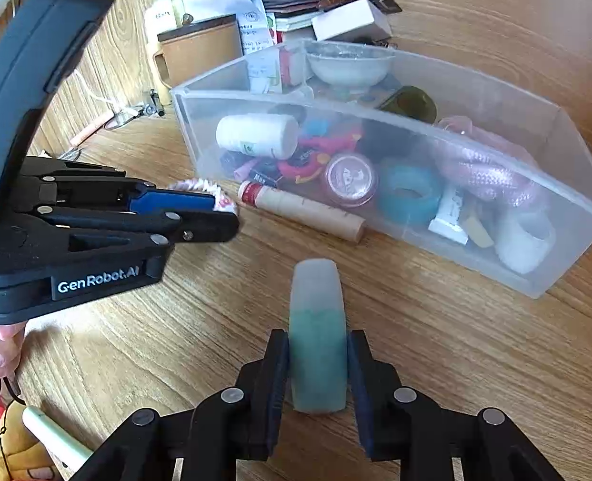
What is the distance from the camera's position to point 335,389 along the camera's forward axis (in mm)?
103

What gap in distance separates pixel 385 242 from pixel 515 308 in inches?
3.32

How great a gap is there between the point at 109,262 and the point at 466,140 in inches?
5.47

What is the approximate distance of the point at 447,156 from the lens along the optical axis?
0.349ft

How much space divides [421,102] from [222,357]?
0.215 meters

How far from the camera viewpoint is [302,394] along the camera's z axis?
0.103 meters

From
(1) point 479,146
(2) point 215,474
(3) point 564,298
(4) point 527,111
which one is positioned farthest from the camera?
(4) point 527,111

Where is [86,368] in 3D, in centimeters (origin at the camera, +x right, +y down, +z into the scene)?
(-11.8, 6.7, 12.2)

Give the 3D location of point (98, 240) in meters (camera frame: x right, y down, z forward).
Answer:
(-0.071, -0.002, 0.089)

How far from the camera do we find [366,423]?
0.066 meters

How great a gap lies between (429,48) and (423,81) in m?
0.126

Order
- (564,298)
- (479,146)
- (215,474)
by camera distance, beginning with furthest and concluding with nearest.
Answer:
1. (564,298)
2. (479,146)
3. (215,474)

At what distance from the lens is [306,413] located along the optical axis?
10.5 centimetres

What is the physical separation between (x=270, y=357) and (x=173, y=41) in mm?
301

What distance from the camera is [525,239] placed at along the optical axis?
10.7cm

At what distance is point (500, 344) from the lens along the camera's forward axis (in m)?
0.112

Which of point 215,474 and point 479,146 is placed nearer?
point 215,474

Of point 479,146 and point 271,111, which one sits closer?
point 479,146

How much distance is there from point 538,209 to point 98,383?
0.227 meters

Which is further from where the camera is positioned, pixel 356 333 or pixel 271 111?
pixel 271 111

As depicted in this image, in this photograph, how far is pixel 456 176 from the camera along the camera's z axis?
11.1cm

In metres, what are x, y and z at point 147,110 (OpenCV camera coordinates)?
(-0.207, -0.184, 0.346)

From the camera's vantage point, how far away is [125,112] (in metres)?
0.369
